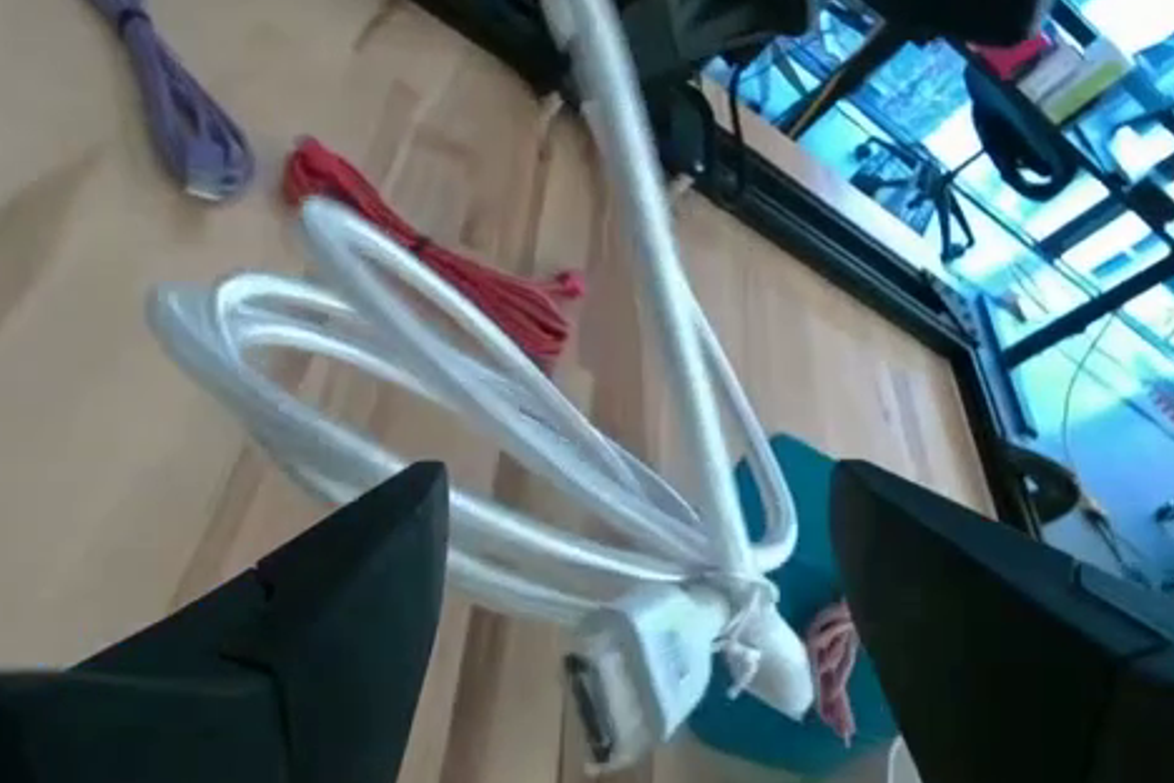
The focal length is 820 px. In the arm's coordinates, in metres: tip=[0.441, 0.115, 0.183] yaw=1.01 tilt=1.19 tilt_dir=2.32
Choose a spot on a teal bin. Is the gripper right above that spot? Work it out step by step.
Teal bin: at (741, 726)
Spot straight below the gripper: below the image
Gap right in the image ≈ 0.167 m
Gap up in the image ≈ 0.046 m
Image right, in the arm's axes = (cos(yaw), sin(yaw)) = (cos(1.01), sin(1.01)) = (0.532, 0.847)
Image up, in the arm's axes = (-sin(yaw), cos(yaw)) = (-0.847, 0.532)
Move = gap right × image right + gap up × image up = 0.167 × (0.532, 0.847) + 0.046 × (-0.847, 0.532) = (0.050, 0.166) m
Target = tip + move = (0.441, 0.115) + (0.050, 0.166) = (0.491, 0.281) m
Length of the move = √(0.050² + 0.166²) = 0.173 m
Lined up (within 0.02 m)? 0.173 ≥ 0.02, so no
